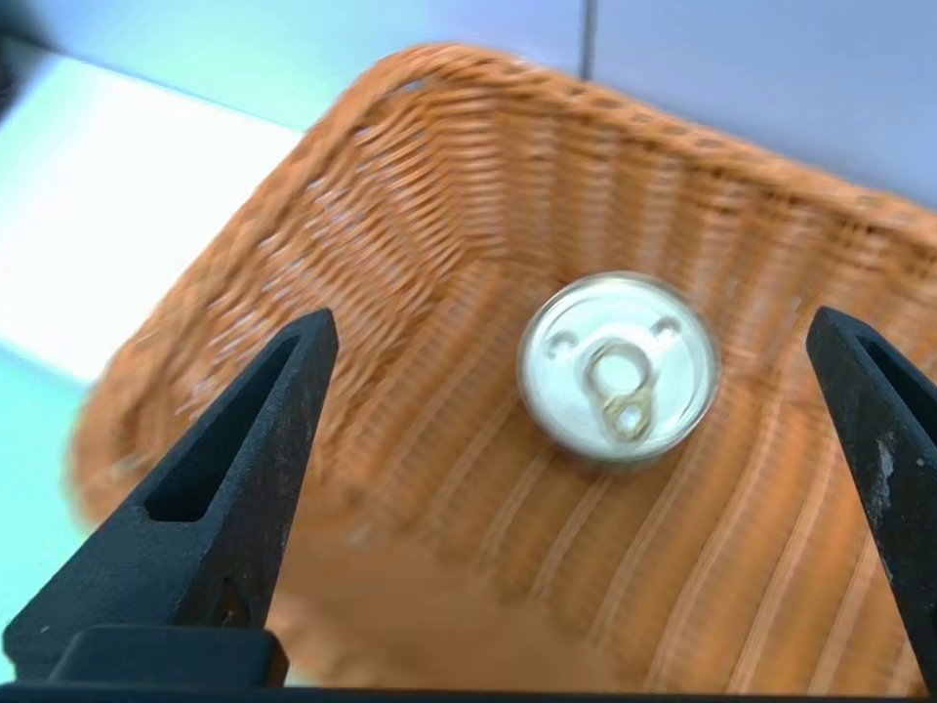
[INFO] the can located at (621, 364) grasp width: 7 centimeters.
